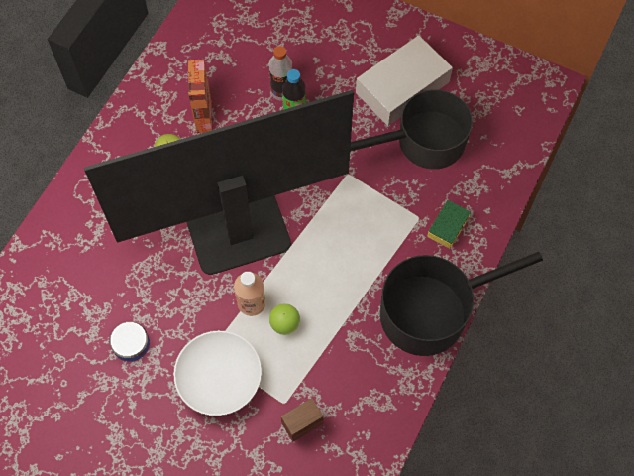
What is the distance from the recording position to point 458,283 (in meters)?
2.192

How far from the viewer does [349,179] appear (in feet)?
7.753

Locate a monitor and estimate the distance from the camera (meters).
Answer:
(227, 180), 2.045 meters

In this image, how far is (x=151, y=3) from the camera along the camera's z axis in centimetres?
373.5

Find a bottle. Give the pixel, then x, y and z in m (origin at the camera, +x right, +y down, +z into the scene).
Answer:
(278, 70), at (-0.092, -0.401, 2.342)

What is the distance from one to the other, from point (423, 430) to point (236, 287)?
1.172 metres

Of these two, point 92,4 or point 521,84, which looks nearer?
point 521,84

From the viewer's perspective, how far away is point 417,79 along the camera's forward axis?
240.5 centimetres

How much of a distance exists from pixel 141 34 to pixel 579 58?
1.834 metres

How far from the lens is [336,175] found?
2198 mm

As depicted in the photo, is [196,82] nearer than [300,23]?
Yes

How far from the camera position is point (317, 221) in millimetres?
2317

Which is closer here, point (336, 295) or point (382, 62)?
point (336, 295)

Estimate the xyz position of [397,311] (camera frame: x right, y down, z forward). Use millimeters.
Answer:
(184, 168, 2220)

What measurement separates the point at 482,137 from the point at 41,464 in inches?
50.56

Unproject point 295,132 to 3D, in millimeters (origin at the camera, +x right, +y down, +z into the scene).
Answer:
(-43, -213, 1969)

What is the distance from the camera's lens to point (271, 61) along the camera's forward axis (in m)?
2.342

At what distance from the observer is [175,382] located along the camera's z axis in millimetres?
2100

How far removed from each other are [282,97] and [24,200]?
139.6cm
